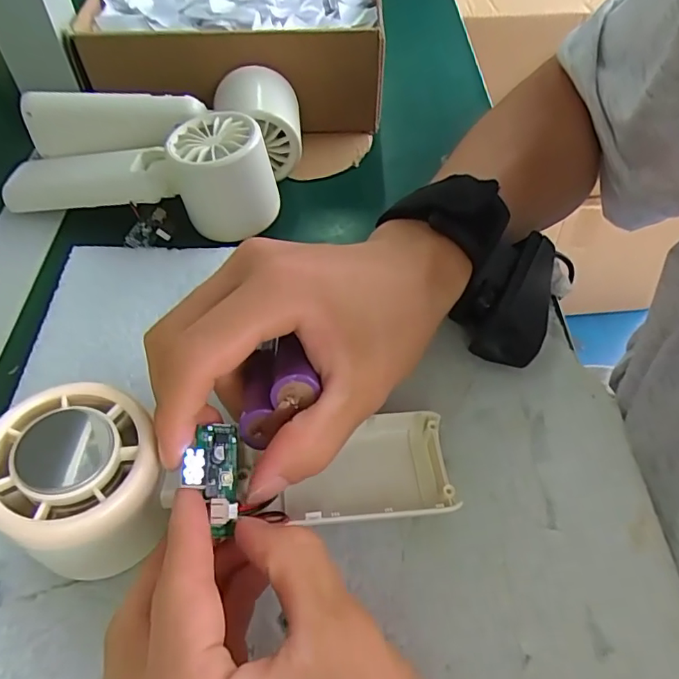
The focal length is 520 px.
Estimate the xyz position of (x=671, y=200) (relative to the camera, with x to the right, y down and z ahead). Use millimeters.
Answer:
(193, -81, 304)

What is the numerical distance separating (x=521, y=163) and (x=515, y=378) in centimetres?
11.5

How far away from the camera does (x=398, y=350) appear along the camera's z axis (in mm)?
195

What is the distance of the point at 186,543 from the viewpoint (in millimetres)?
150

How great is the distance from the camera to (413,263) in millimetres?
210

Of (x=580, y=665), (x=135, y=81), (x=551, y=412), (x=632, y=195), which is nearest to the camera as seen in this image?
(x=580, y=665)

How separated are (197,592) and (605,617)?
151 mm

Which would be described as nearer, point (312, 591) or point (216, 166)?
point (312, 591)

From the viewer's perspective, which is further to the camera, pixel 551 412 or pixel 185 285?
pixel 185 285

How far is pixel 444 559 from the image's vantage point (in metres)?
0.207

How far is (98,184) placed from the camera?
1.020ft

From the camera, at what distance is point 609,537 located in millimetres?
210

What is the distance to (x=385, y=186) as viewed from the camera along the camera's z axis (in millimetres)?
370

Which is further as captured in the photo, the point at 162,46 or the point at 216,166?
the point at 162,46

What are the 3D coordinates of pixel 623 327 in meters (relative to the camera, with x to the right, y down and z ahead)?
(0.684, -0.029, 1.264)

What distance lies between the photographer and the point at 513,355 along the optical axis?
246mm

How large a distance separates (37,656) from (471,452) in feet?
0.595

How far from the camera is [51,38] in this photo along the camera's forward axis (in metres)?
0.327

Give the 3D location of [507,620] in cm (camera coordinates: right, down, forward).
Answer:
(6.2, 10.3, 19.2)

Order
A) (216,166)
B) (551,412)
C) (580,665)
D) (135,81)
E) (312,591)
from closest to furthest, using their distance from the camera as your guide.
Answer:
(312,591)
(580,665)
(551,412)
(216,166)
(135,81)

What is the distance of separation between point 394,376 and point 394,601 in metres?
0.085

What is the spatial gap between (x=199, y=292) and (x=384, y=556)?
0.408ft

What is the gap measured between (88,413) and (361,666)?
0.119 m
